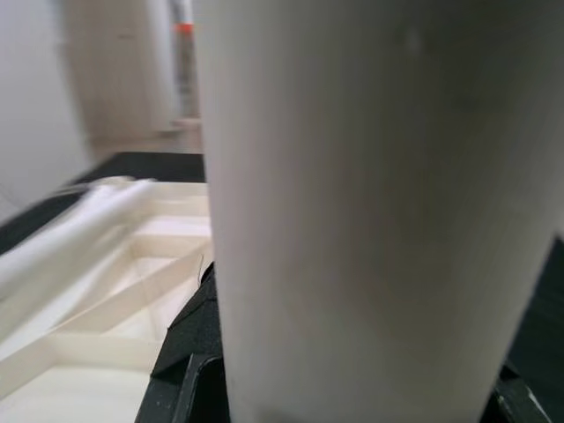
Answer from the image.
Between the spot at <371, 211> and the point at <363, 328>, how far is it in cm? Tell me briefly.

Roughly 2.0 cm in a straight line.

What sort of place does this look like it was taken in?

It looks like an indoor room, with a dark surface and a blurry, pale background.

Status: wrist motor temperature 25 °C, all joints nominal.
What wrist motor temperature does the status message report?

25 °C

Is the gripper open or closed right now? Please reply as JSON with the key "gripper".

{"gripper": "open"}

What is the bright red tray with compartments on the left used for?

The compartmented tray on the left is off-white, not red, and its use isn't clear from the photo.

